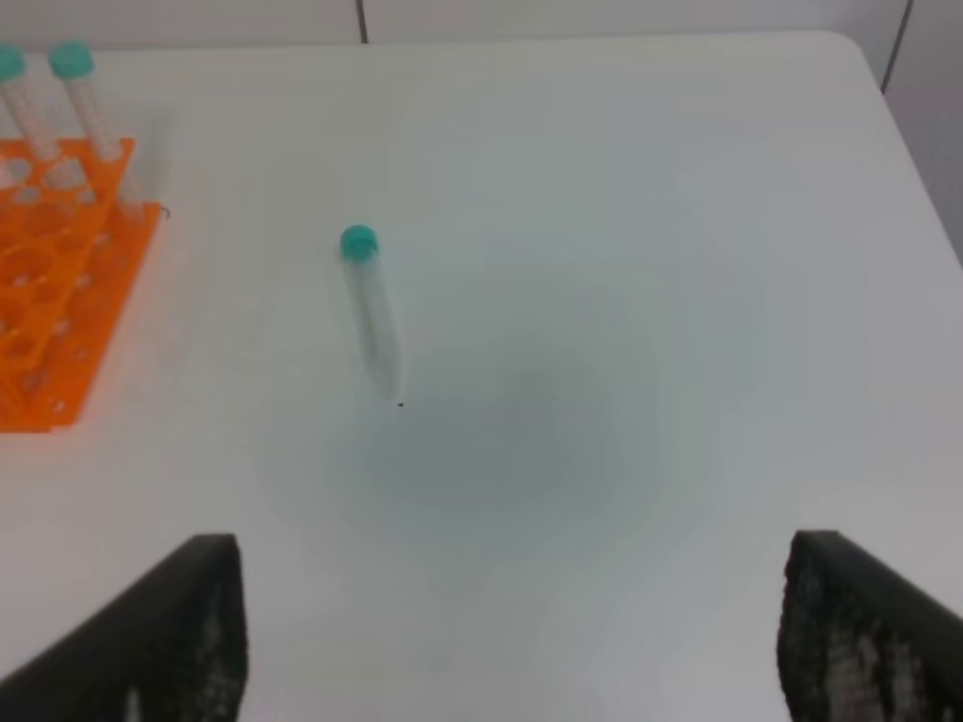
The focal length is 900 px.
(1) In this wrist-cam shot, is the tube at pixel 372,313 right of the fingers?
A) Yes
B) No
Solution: B
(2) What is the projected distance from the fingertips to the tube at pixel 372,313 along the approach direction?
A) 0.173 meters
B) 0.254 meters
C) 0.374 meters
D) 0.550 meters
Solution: C
